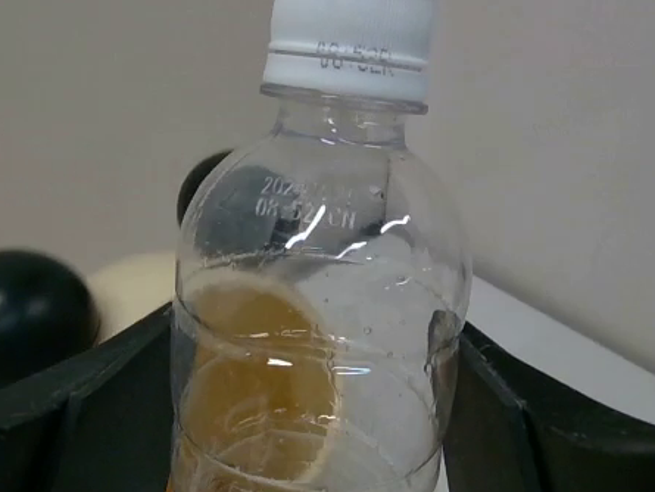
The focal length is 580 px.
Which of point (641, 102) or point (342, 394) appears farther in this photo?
point (641, 102)

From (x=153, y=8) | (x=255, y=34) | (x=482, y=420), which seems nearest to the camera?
(x=482, y=420)

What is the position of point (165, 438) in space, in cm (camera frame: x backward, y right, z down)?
(-12.6, -3.5, 4.2)

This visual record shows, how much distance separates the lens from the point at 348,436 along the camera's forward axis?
0.370 feet

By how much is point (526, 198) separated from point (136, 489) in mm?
776

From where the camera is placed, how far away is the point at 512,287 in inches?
34.68

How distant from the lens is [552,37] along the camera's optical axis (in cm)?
70.1

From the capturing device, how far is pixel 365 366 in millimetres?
110

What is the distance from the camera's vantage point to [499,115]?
79.2 cm

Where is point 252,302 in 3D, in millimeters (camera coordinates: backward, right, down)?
(-108, -14, 11)

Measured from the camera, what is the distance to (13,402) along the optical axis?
84 mm

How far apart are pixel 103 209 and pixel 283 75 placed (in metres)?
0.552

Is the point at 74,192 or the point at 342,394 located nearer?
the point at 342,394

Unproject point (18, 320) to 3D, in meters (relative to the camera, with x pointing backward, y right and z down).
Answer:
(-0.240, -0.129, 0.031)

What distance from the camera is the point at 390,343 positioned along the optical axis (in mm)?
110

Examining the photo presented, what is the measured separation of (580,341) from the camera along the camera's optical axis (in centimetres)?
79.8

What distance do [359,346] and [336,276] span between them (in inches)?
0.56

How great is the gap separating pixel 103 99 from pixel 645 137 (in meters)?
0.593

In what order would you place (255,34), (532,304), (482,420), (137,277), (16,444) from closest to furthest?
(16,444), (482,420), (137,277), (255,34), (532,304)

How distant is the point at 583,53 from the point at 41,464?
74.2 cm

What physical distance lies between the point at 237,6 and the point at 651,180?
512 millimetres

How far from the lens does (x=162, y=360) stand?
0.405 feet

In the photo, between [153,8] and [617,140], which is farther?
[617,140]
